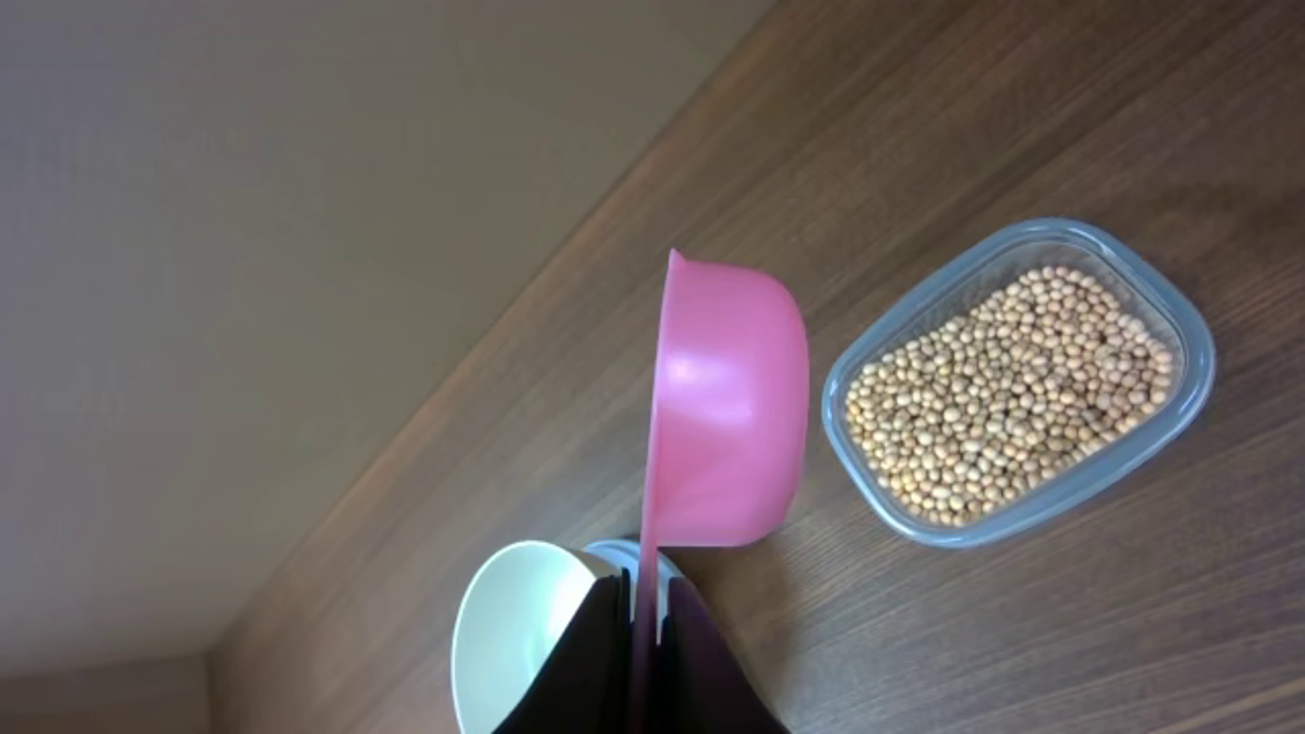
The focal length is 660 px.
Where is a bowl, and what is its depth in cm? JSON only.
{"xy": [1040, 243], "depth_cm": 31.1}
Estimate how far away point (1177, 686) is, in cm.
30.4
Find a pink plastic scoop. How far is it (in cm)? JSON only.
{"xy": [726, 437], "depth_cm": 9.6}
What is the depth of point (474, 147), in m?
0.504
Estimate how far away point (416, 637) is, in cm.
67.3
